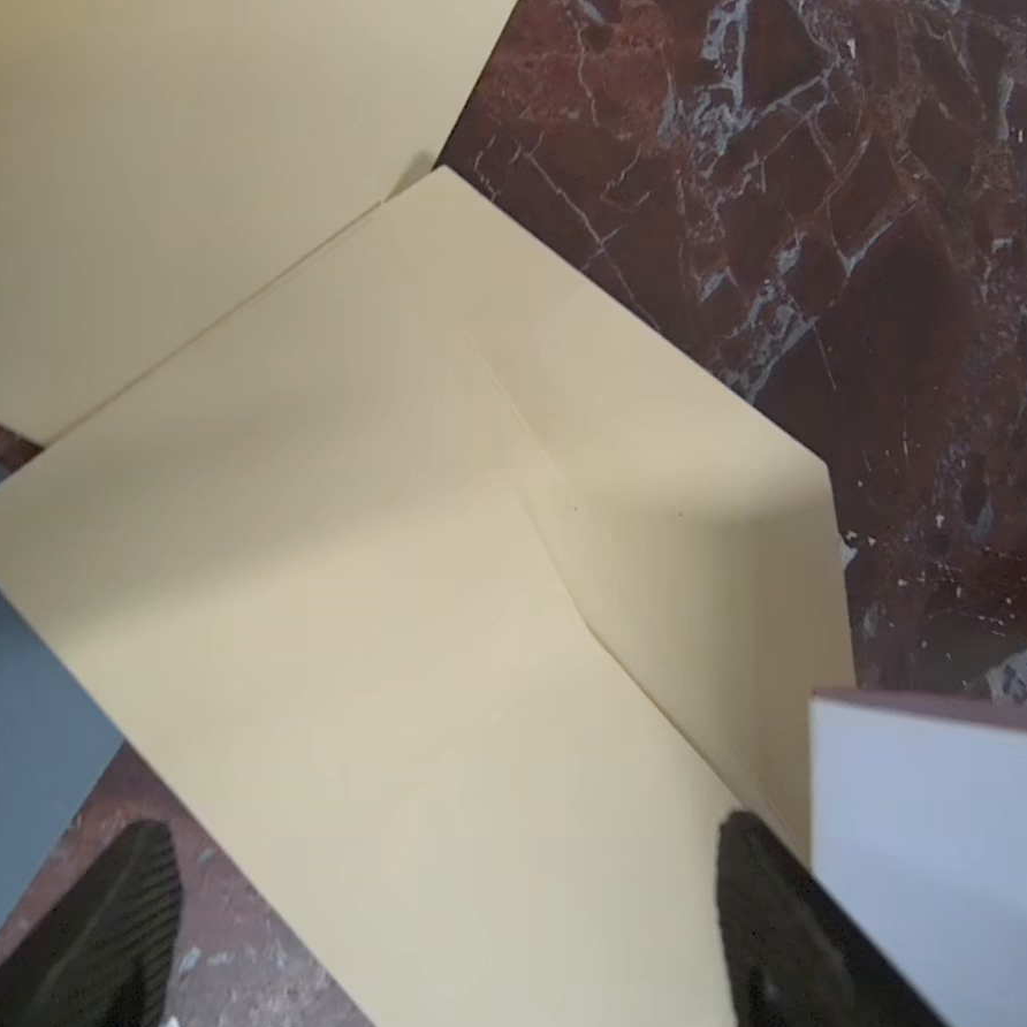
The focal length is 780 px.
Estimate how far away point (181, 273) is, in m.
0.164
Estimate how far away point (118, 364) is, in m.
0.157
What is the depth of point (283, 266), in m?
0.174
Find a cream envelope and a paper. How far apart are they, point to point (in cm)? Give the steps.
Cream envelope: pixel (420, 563), depth ≈ 18.4 cm
Paper: pixel (197, 60), depth ≈ 16.9 cm
Offset in the image plane ≈ 11.6 cm
Depth offset = 18.4 − 16.9 = 1.5 cm
Distance = √(offset in the image plane² + depth offset²) = √(11.6² + 1.5²) = 11.7 cm
